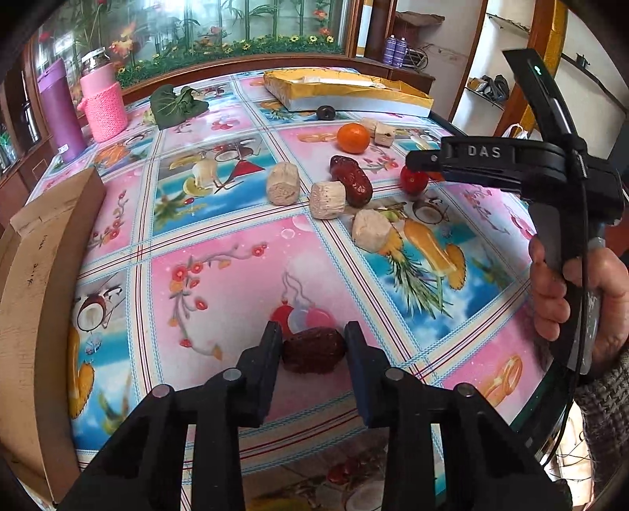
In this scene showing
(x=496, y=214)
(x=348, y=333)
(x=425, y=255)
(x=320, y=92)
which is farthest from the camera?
(x=320, y=92)

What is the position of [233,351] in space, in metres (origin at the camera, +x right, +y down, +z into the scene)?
(-0.043, 0.047, 0.120)

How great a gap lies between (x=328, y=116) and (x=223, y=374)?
0.331 m

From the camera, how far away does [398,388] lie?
68 millimetres

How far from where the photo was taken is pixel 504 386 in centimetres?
11.0

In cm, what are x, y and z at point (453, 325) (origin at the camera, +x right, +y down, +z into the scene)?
(9.2, 4.0, 13.7)

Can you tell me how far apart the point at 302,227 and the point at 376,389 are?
0.128 m

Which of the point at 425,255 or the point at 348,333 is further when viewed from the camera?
the point at 425,255

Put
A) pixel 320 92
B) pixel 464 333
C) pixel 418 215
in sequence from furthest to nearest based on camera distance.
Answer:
pixel 320 92
pixel 418 215
pixel 464 333

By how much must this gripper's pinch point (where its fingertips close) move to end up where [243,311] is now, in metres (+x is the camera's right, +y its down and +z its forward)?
(-0.040, -0.008, 0.004)

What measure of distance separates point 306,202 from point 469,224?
0.160 m

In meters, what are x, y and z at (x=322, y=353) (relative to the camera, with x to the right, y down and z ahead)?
(0.004, 0.043, 0.111)

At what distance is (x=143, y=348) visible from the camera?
0.369 ft

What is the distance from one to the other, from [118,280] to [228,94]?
1.390 ft

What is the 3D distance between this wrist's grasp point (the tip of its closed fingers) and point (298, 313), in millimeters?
12

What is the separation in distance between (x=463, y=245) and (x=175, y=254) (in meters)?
0.232

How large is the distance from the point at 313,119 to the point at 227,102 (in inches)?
6.99

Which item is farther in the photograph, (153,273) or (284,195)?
(284,195)

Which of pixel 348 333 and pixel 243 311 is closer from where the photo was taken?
pixel 348 333

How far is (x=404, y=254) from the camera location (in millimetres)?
169

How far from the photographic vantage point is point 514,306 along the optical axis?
0.478 ft

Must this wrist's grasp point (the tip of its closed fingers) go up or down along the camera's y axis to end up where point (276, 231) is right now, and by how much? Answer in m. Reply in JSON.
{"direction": "up", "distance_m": 0.058}

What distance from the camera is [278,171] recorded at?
0.568ft

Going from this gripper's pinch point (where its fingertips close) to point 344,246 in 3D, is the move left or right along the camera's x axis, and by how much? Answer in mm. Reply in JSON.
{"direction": "right", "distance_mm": 22}

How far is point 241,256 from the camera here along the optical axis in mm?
157

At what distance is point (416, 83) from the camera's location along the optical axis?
113.7 centimetres

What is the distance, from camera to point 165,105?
0.853 ft
